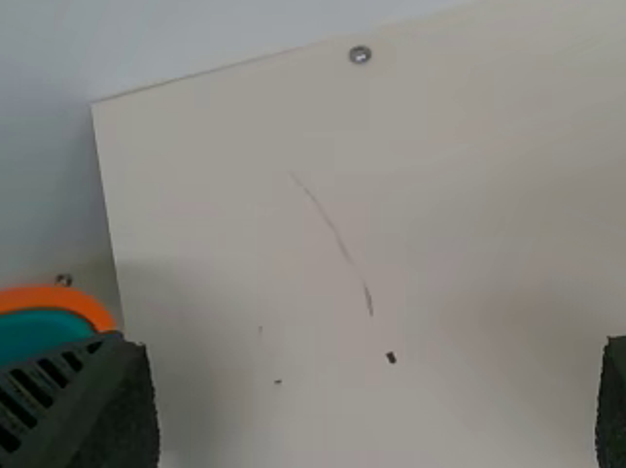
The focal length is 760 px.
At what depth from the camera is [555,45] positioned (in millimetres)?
472

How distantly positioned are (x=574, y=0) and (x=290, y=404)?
12.63 inches

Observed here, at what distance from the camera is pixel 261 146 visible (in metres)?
0.465

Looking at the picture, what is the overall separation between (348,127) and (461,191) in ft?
0.268

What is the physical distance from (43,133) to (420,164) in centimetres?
24.3

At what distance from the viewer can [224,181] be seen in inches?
17.94

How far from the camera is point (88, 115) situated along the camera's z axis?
0.509 metres

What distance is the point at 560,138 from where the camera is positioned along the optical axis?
434mm

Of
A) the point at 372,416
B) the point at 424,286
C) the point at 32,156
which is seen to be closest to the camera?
the point at 372,416

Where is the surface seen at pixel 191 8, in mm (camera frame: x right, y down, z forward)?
(-68, -130, 462)

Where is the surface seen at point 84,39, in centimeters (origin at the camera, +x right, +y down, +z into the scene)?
(-12.8, -11.0, 46.4)

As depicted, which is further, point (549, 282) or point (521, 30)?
point (521, 30)

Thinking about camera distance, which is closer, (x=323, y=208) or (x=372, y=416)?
(x=372, y=416)

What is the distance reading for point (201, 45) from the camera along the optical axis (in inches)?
19.07

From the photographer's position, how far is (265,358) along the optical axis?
393 mm

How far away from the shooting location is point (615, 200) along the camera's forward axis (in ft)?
1.334

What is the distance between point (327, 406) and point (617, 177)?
0.207m

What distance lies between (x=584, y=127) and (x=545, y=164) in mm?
36

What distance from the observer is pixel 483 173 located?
1.410 feet

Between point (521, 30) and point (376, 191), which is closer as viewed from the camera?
point (376, 191)

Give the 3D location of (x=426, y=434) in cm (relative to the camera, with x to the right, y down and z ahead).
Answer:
(5.5, 9.7, 35.8)

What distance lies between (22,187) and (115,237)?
0.134 metres

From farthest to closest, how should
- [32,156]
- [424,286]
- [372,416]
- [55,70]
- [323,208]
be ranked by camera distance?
[32,156], [55,70], [323,208], [424,286], [372,416]
